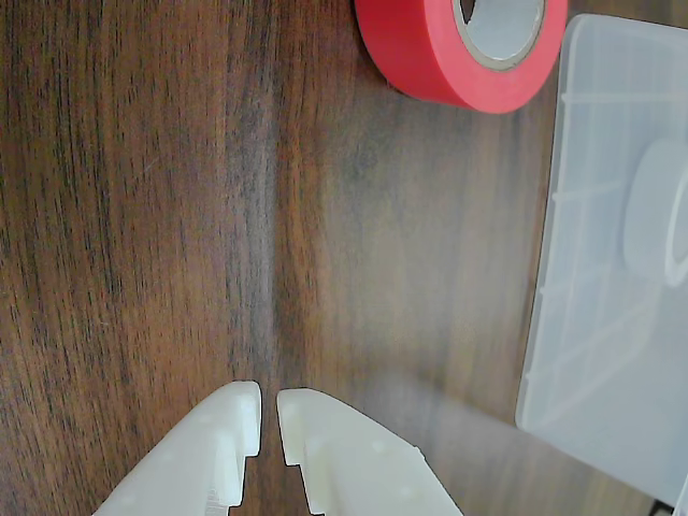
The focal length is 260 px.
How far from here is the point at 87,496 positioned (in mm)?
121

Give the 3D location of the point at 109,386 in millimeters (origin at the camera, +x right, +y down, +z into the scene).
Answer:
(-100, 57, 116)

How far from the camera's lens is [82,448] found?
116 mm

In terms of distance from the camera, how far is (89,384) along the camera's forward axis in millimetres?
112

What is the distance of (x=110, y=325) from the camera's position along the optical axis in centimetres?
11.1

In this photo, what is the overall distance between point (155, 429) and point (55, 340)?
0.200 ft

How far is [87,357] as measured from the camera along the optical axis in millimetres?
110

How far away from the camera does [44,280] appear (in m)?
0.10

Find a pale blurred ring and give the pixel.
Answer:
(657, 211)

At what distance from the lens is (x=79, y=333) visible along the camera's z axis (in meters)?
0.11

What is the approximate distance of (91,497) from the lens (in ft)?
0.40

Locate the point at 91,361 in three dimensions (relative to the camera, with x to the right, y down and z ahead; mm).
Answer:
(-103, 44, 111)
